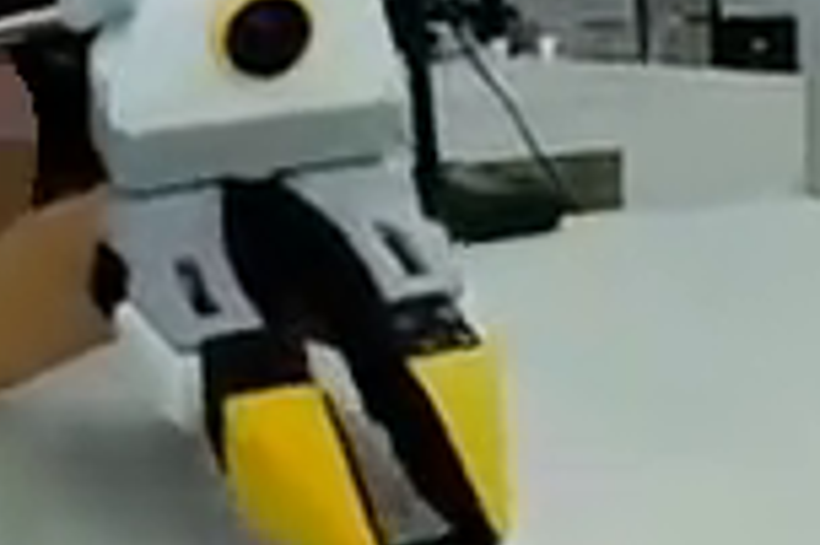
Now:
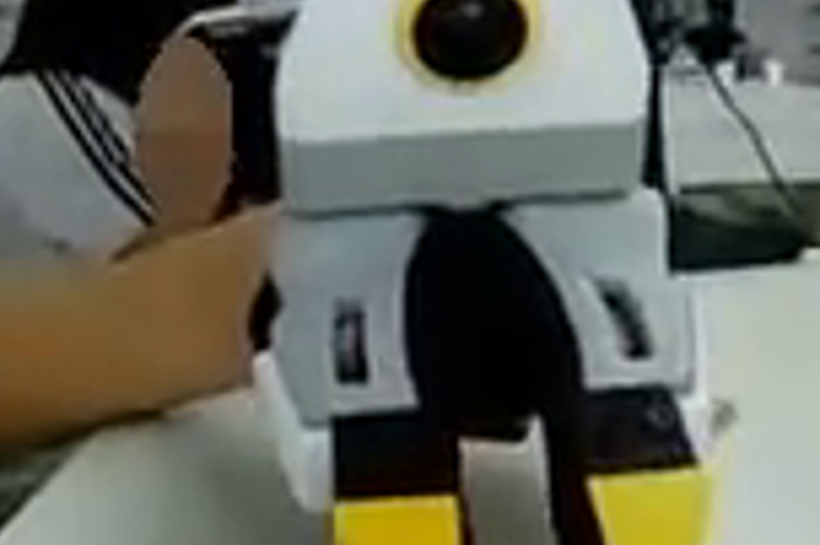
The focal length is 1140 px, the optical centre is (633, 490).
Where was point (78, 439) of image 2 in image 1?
out of view
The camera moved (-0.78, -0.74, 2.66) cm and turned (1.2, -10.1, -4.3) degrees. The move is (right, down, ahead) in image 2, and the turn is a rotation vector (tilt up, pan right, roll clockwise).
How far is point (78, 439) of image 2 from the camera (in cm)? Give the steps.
Same point in image 1: out of view, so can't triangulate
Depth ≈ 39.8 cm
